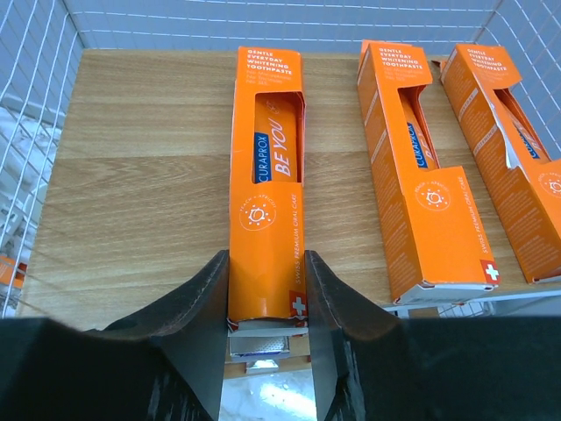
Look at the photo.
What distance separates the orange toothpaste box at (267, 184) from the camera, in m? 0.146
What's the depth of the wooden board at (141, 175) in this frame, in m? 0.188
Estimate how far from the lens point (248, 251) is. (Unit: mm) 131
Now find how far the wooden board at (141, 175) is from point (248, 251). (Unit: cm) 9.2
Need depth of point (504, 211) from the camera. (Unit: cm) 19.4
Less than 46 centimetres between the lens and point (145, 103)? yep
